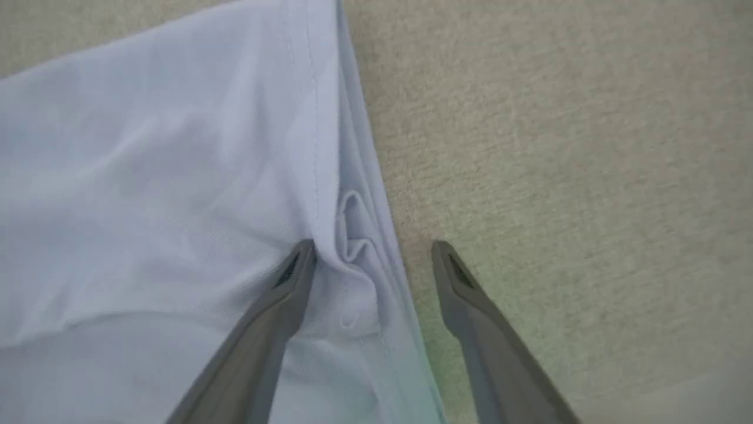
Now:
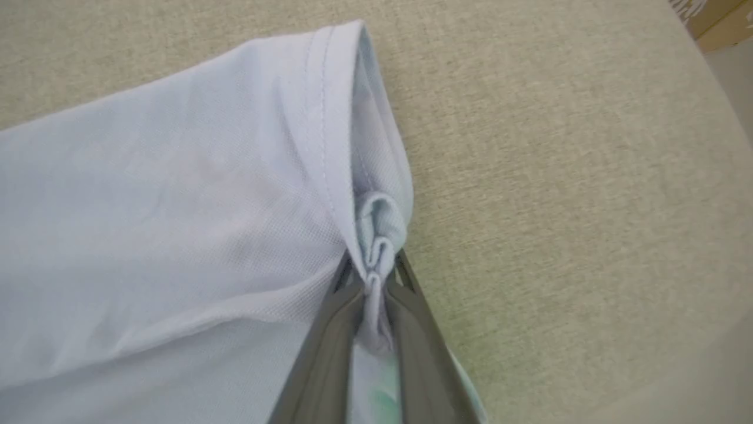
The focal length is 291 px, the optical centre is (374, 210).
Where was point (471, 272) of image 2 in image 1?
[611, 207]
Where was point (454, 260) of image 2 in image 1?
[593, 193]
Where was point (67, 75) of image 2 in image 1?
out of view
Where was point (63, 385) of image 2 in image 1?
[174, 316]
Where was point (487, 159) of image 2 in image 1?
[629, 82]
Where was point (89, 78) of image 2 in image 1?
out of view
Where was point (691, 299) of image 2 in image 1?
out of view
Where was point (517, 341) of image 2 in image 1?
[656, 284]
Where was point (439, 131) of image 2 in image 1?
[576, 49]
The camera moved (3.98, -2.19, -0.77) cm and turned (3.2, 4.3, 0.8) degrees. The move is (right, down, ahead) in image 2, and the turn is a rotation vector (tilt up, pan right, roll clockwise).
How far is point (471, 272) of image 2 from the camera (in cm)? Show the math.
In image 1: (611, 207)
Lens distortion: small
Without the rotation = (611, 207) rotated by (-3.2, -4.3, -0.8) degrees = (577, 220)
Shift in x = 577 - 471 = 106 px
Pixels from centre = 577 - 374 = 203 px
Depth = (focal length * move right - pixels from centre * move ahead) / shift = (291 * 3.98 - 203 * (-0.77)) / 106 = (1158.18 - (-156.31)) / 106 = 1314.49 / 106 = 12.4 cm
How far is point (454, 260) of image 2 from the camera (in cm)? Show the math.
In image 1: (593, 193)
Lens distortion: small
Without the rotation = (593, 193) rotated by (-3.2, -4.3, -0.8) degrees = (560, 207)
Shift in x = 560 - 454 = 106 px
Pixels from centre = 560 - 374 = 186 px
Depth = (focal length * move right - pixels from centre * move ahead) / shift = (291 * 3.98 - 186 * (-0.77)) / 106 = (1158.18 - (-143.22)) / 106 = 1301.4 / 106 = 12.3 cm
